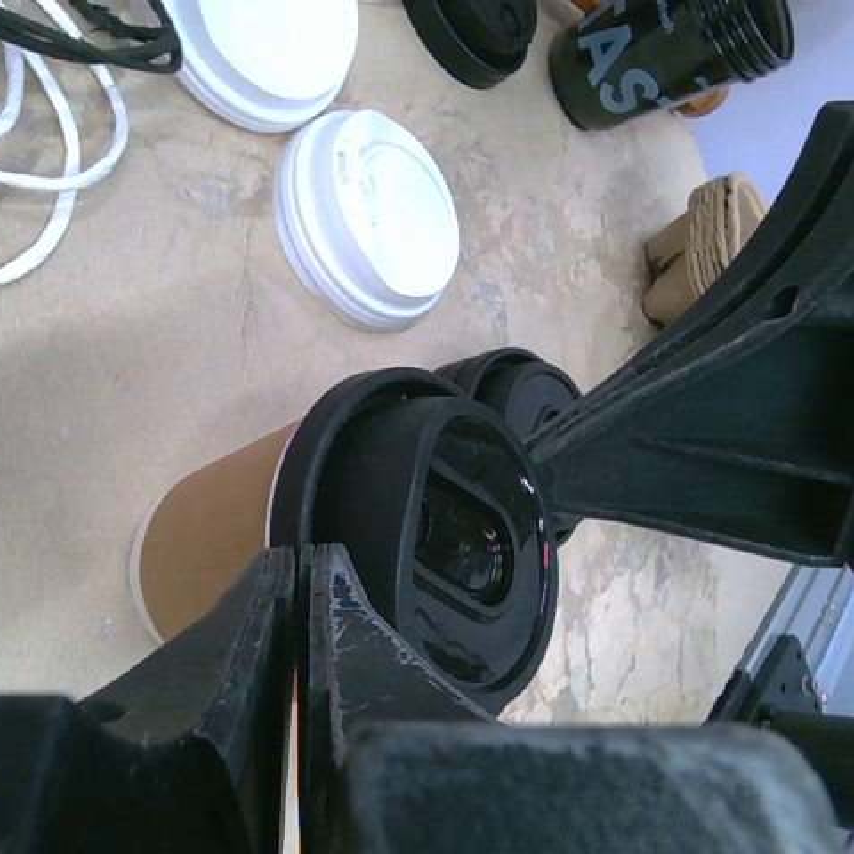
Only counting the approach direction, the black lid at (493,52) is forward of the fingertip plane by 12.6 inches.
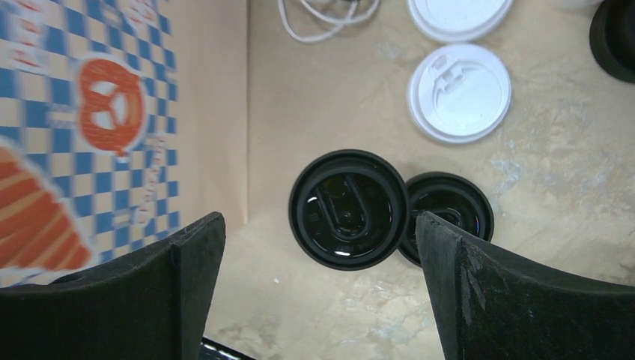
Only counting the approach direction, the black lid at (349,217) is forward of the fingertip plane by 1.6 inches.
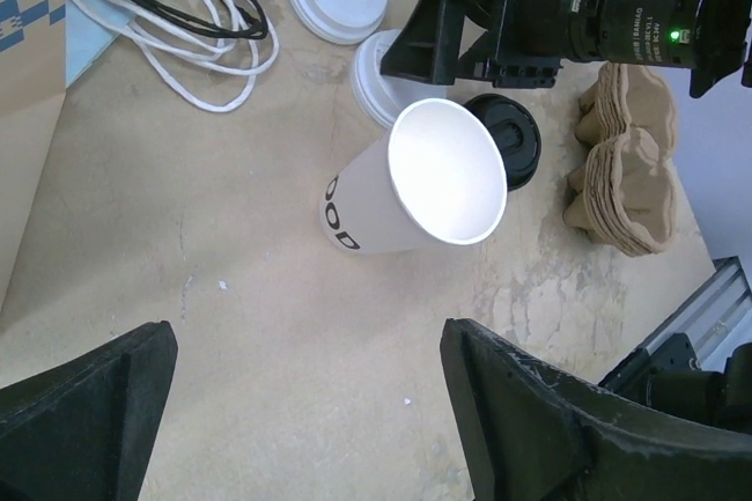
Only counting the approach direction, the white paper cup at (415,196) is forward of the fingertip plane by 5.0 inches.
